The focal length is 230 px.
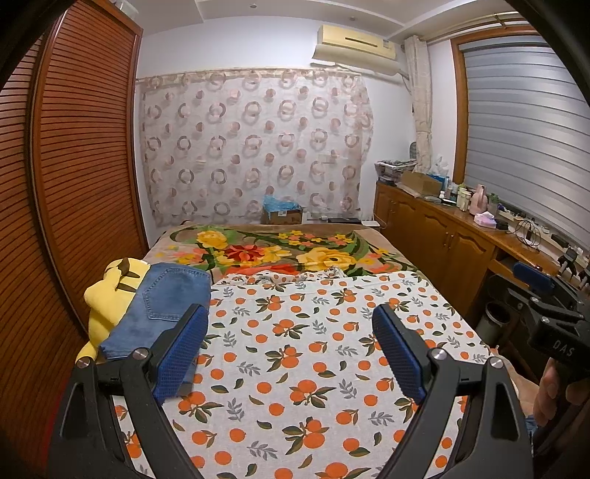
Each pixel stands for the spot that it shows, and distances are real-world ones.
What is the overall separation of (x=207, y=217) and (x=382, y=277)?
191.5cm

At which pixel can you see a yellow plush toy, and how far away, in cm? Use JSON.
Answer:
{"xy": [107, 294], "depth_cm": 50.4}

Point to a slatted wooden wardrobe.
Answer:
(73,165)

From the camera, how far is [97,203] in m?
0.715

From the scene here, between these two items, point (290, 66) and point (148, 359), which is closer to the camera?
point (148, 359)

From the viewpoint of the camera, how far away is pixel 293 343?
1.175 feet

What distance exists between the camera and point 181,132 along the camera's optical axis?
5.674ft

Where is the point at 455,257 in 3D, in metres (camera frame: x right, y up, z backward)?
(1.136, -0.060, -1.256)

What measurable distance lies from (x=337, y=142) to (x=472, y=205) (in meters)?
1.329

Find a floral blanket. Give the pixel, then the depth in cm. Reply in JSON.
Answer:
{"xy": [288, 250], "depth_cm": 125.8}

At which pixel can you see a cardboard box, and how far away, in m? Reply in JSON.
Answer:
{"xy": [282, 213], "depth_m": 1.987}

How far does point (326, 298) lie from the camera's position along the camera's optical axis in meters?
0.465

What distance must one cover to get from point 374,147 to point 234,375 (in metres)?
2.346

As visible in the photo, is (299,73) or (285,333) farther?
(299,73)

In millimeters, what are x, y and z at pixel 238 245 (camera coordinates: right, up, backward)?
(-283, 15, -1289)

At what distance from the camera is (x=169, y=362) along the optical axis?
0.236ft

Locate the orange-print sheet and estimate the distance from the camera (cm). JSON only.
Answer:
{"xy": [295, 369], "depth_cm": 31.2}

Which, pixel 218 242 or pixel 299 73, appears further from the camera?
pixel 299 73

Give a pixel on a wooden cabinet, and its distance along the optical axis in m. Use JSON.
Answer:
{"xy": [442, 235], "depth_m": 1.376}

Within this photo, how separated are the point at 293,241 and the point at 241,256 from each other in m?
0.347

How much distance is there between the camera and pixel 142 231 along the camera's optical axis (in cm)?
116.1

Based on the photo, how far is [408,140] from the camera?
2041mm

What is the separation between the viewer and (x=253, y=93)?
1690mm
